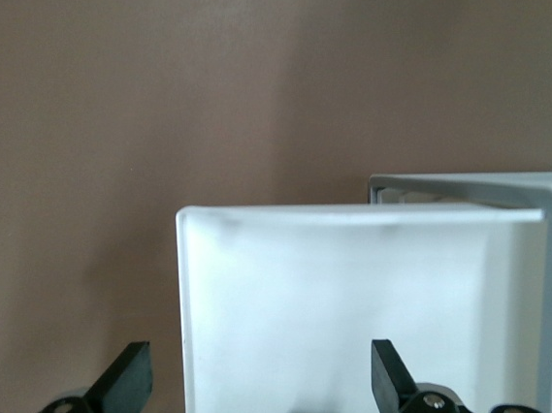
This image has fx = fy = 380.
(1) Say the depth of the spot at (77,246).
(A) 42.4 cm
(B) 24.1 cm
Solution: A
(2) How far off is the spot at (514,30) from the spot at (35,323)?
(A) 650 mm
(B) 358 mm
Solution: A
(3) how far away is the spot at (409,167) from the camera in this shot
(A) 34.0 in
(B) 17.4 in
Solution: B
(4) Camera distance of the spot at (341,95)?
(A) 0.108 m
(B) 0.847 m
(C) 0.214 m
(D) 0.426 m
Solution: D
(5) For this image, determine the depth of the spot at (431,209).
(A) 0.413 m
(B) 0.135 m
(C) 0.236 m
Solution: C
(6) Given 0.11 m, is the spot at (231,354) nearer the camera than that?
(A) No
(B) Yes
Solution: A
